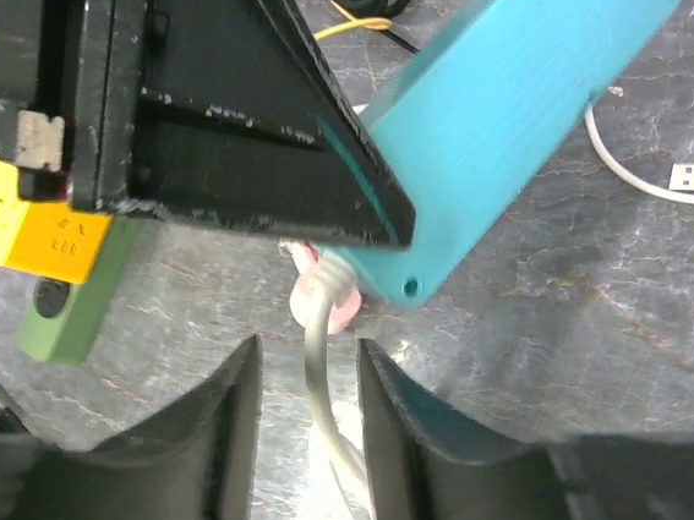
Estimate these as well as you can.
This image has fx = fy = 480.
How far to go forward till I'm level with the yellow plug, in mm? Approximately 136 mm
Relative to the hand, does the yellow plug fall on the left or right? Left
